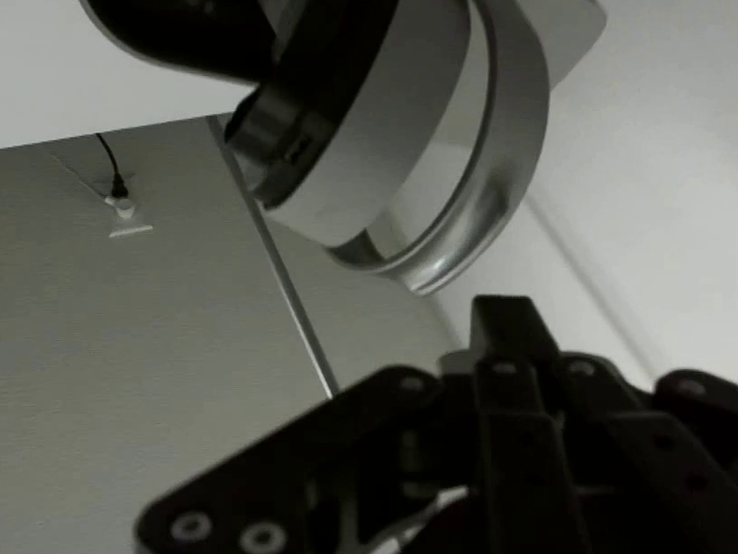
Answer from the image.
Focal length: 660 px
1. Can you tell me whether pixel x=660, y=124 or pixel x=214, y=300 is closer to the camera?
pixel x=660, y=124
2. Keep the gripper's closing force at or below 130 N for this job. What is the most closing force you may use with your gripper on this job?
You may use at most 130 N of closing force.
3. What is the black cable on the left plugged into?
The black cable is plugged into a white fitting on the grey surface.
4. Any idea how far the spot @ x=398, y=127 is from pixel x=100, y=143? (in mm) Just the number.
1048
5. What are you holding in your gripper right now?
Nothing that can be seen
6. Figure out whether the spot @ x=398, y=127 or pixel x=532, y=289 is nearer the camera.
spot @ x=398, y=127
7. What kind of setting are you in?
Indoors, near plain pale walls
